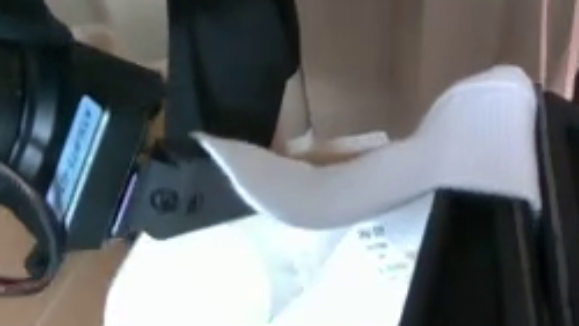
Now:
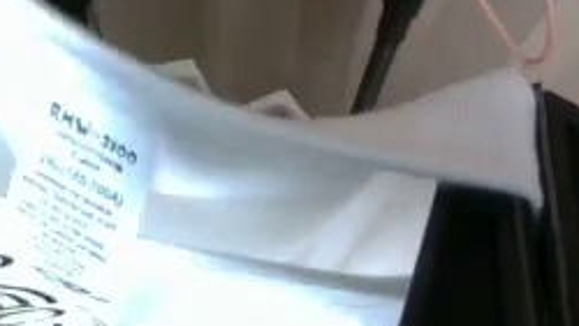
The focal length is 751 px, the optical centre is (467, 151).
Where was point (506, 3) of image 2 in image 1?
out of view
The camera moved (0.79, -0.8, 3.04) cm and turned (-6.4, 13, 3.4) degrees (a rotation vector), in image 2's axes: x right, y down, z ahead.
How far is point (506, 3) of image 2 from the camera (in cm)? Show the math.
In image 1: out of view, so can't triangulate
Estimated depth ≈ 99.5 cm
